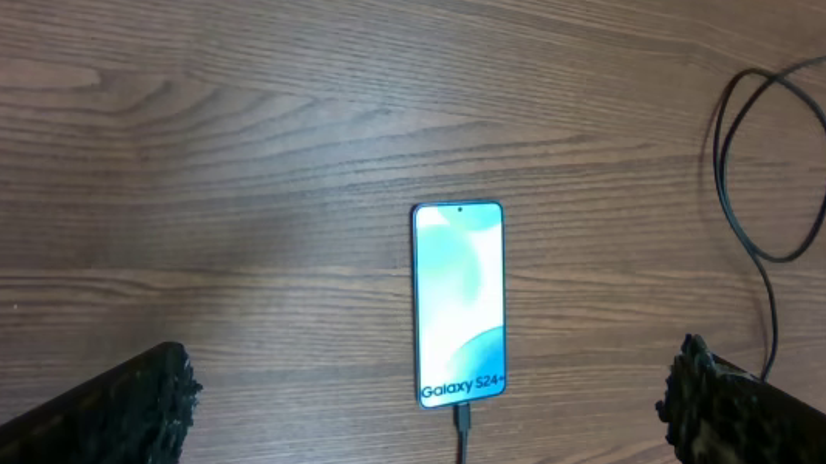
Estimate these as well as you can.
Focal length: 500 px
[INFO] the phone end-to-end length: 6.2 in
